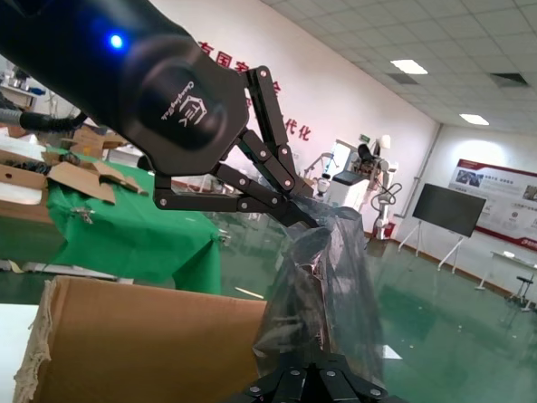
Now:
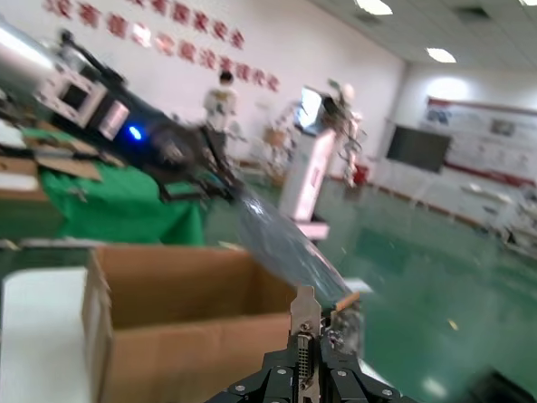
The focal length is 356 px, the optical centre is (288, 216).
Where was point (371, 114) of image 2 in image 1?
[401, 171]
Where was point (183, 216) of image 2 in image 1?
[201, 253]
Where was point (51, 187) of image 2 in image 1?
[55, 203]
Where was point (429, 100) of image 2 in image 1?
[460, 161]
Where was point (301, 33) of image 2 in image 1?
[335, 87]
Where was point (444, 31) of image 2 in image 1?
[479, 95]
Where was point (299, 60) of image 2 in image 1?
[331, 112]
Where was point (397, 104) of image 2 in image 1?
[426, 163]
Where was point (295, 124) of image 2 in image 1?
[324, 175]
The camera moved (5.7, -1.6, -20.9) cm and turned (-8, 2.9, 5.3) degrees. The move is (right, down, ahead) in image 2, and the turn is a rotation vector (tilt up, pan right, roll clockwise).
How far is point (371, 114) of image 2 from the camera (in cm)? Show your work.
Same point in image 1: (401, 171)
Lens distortion: small
Without the rotation = (401, 171) rotated by (8, -2.9, -5.3) degrees = (378, 111)
Disparity in x = 378 - 371 = 7 px, too small to triangulate
Depth by eye ≈ 818.4 cm
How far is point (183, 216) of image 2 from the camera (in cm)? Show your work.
Same point in image 1: (201, 253)
Lens distortion: small
Without the rotation = (201, 253) rotated by (8, -2.9, -5.3) degrees = (184, 212)
Disparity in y = 212 - 216 = -4 px, too small to triangulate
Depth by eye ≈ 162.1 cm
